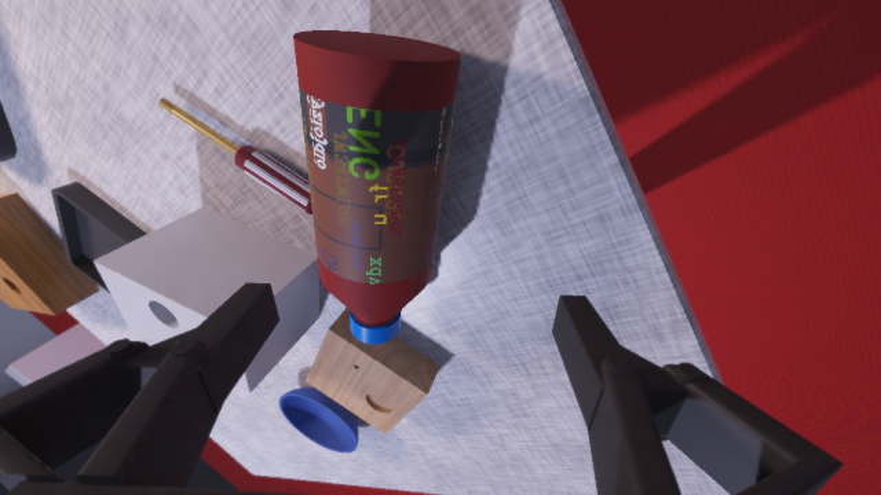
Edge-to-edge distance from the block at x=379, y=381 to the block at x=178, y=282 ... 1.7 cm
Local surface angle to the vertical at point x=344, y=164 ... 86°
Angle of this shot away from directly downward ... 39°
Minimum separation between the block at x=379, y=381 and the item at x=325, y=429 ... 2.3 cm
